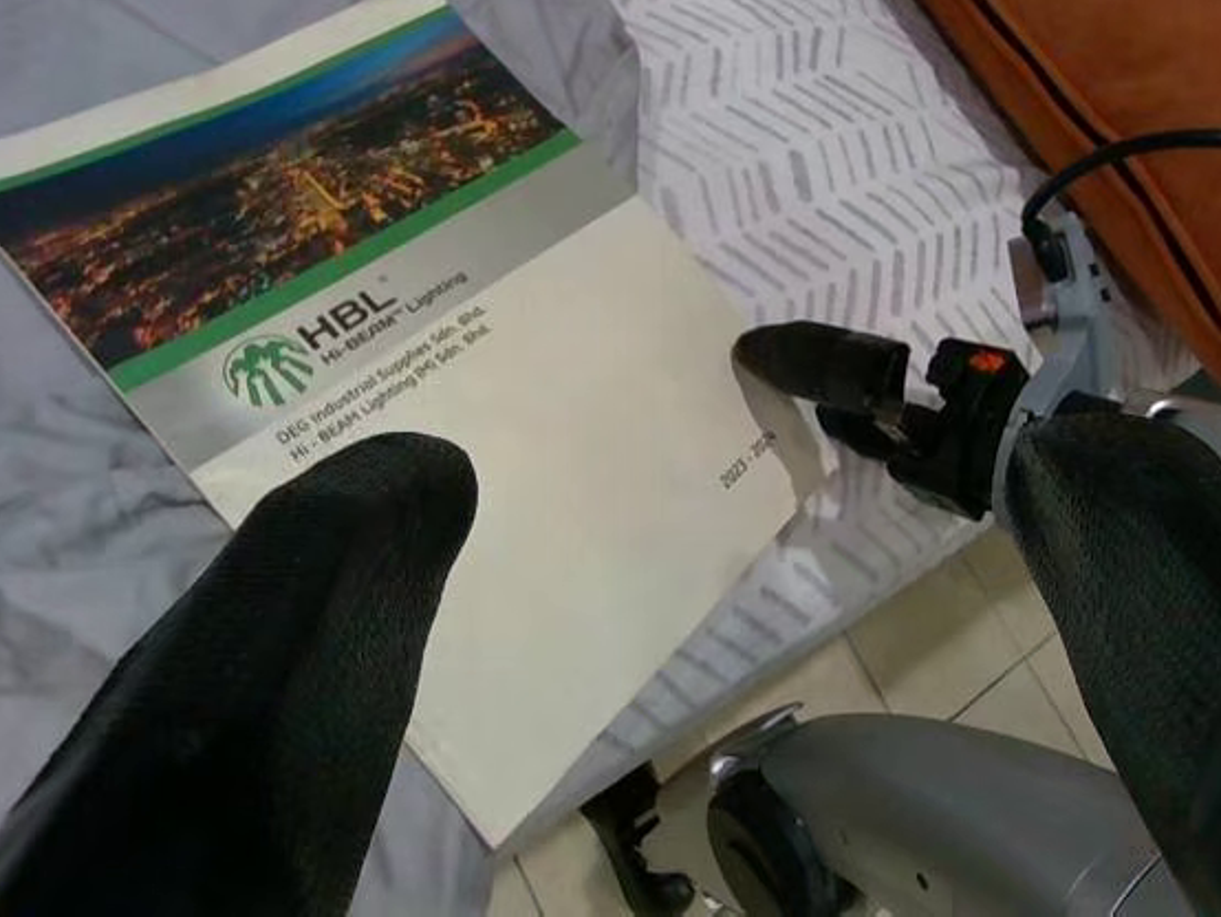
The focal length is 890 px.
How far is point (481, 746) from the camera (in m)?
0.259
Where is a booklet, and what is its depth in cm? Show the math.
Location: (428, 369)
Edge pixels: (192, 77), (674, 646)
Size in pixels = √((674 − 192)² + (646 − 77)²) = 746 px
Real size ≈ 26.9 cm
Depth = focal length × real size / size in pixels = 890 × 26.9 / 746 = 32.1 cm
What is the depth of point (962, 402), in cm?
30.8
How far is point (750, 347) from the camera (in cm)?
35.1
